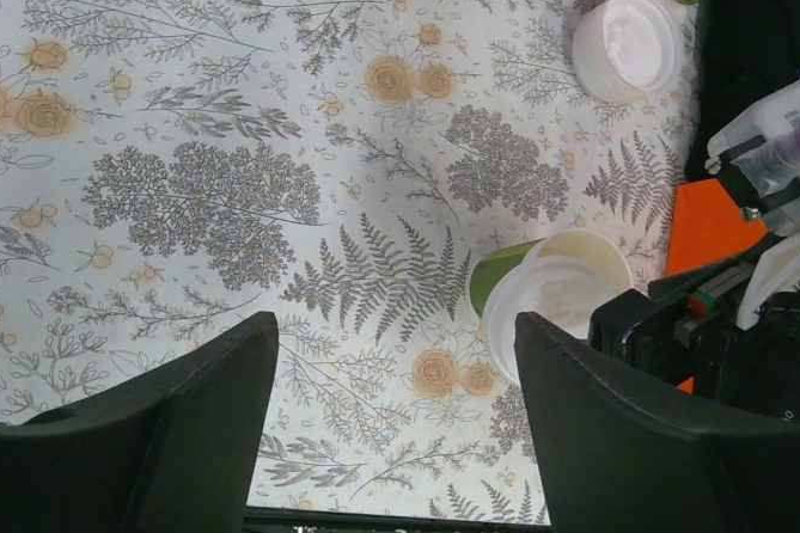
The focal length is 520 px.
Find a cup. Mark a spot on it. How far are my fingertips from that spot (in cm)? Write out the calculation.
Where the fingertips would meet: pixel (399, 316), depth ~ 14.9 cm
Cup: pixel (627, 36), depth ~ 44.8 cm
Forward = object depth - fingertip depth = 44.8 - 14.9 = 29.9 cm
Right of the fingertips ~ 19.6 cm
Down from the fingertips ~ -20.8 cm
Total distance = sqrt(forward**2 + right**2 + down**2) = sqrt(29.9**2 + 19.6**2 + (-20.8)**2) = 41.4 cm
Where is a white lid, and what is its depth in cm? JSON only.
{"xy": [554, 287], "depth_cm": 31.9}
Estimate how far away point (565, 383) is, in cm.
10.5
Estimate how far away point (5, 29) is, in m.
0.323
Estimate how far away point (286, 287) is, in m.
0.378
